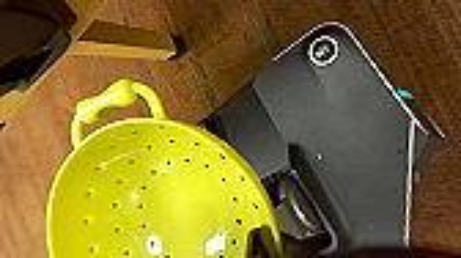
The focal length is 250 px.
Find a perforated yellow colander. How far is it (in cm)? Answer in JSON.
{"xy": [157, 198], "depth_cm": 17.3}
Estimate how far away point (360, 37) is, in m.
0.485
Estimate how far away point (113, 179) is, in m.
0.166
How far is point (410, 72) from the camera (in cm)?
65.2
